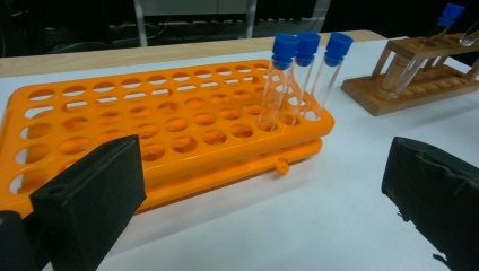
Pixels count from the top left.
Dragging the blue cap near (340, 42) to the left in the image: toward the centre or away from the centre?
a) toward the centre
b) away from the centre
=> a) toward the centre
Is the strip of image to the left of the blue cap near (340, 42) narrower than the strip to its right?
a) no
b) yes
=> a) no
